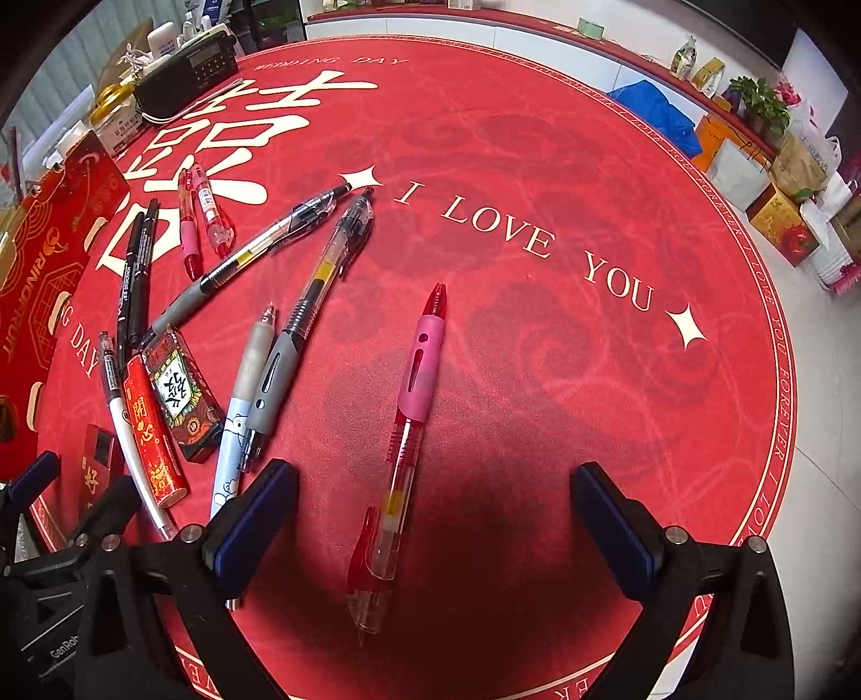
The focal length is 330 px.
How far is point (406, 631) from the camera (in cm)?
9.3
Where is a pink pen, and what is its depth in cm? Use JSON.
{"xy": [375, 555], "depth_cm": 9.6}
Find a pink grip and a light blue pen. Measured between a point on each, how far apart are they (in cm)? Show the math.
Pink grip: pixel (423, 368), depth: about 11.5 cm
Light blue pen: pixel (252, 363), depth: about 11.7 cm
Offset in the image plane: about 6.8 cm
Depth offset = 11.7 - 11.5 = 0.2 cm
Distance = sqrt(offset in the image plane^2 + depth offset^2) = sqrt(6.8^2 + 0.2^2) = 6.8 cm
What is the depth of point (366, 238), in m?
0.145
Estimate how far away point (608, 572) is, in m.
0.099
